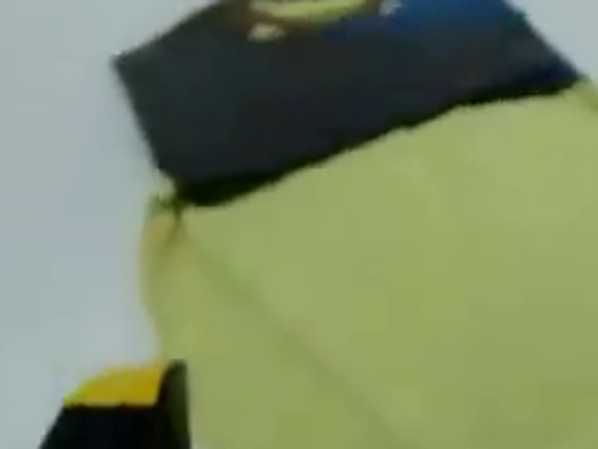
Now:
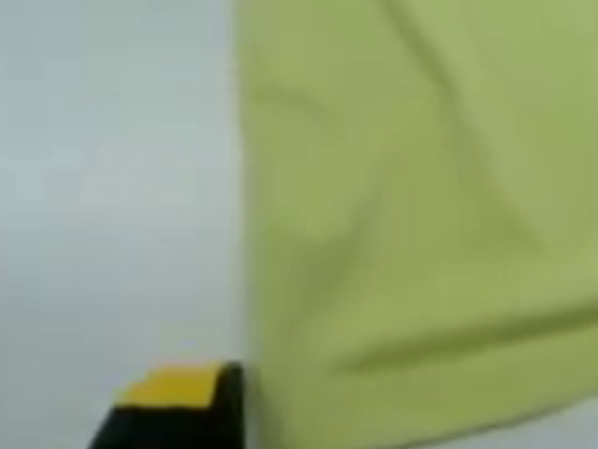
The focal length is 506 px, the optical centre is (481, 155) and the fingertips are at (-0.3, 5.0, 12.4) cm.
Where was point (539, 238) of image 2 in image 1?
out of view
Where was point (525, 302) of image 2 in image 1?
out of view
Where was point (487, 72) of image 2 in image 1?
[395, 370]
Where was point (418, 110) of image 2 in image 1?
[353, 431]
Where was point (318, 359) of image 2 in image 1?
out of view
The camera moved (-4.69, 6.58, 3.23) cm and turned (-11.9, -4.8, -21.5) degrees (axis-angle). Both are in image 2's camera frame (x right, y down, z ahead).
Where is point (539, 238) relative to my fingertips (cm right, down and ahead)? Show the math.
In image 1: out of view, so can't triangulate
Depth ≈ 17.2 cm
Right of the camera = (x - centre x) × depth / focal length = (539 - 481) × 17.2 / 506 = 2.0 cm
Down from the camera = (y - centre y) × depth / focal length = (238 - 155) × 17.2 / 506 = 2.8 cm
From the fingertips = (right, down, depth) - fingertips = (2.0, 2.8, 17.2) - (-0.3, 5.0, 12.4) = (2.3, -2.2, 4.8) cm
Between the fingers? no
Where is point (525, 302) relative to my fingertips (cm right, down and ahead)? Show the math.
In image 1: out of view, so can't triangulate
Depth ≈ 15.9 cm
Right of the camera ≈ 1.4 cm
Down from the camera ≈ 4.8 cm
From the fingertips = (right, down, depth) - fingertips = (1.4, 4.8, 15.9) - (-0.3, 5.0, 12.4) = (1.7, -0.2, 3.5) cm
Between the fingers? no
